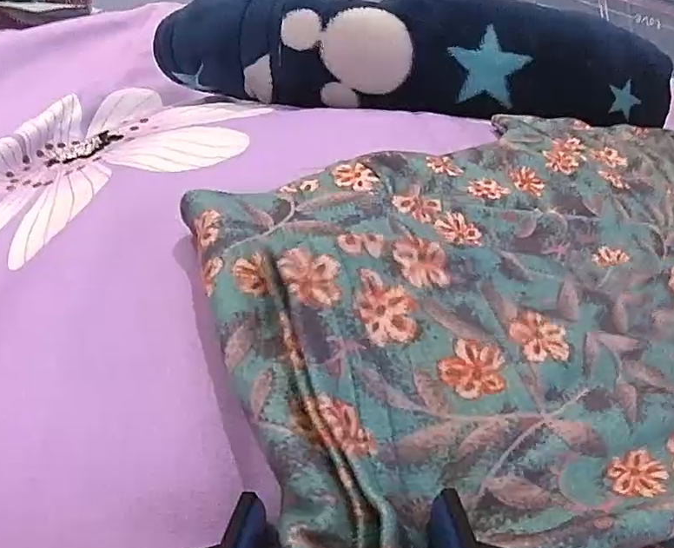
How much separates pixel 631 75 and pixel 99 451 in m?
0.37

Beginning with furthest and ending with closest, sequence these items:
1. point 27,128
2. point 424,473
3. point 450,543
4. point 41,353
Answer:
1. point 27,128
2. point 41,353
3. point 424,473
4. point 450,543

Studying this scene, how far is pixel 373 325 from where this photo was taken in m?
0.14

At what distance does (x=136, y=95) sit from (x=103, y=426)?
33.3cm

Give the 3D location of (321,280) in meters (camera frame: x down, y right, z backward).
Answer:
(0.002, -0.004, -0.147)

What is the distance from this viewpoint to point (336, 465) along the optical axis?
106 millimetres

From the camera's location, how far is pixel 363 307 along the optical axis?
0.14 metres

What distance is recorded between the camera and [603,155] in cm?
26.1

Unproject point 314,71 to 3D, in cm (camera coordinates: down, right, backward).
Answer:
(-14.1, -1.5, -35.0)

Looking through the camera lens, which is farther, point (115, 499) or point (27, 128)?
point (27, 128)

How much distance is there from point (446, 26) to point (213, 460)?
0.31 metres

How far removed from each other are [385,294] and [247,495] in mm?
68

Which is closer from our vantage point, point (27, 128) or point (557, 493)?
point (557, 493)

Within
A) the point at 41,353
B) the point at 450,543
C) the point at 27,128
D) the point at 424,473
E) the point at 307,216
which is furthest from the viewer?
the point at 27,128

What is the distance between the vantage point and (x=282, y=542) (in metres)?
0.09

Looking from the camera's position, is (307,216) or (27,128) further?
(27,128)

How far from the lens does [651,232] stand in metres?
0.21

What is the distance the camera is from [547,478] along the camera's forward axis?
0.11 meters

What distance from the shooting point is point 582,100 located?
1.038 ft

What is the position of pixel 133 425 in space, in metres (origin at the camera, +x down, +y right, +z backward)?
(0.039, -0.055, -0.131)

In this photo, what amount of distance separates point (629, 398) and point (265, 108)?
0.28m

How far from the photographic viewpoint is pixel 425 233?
18.5cm

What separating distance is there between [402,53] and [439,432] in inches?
10.98
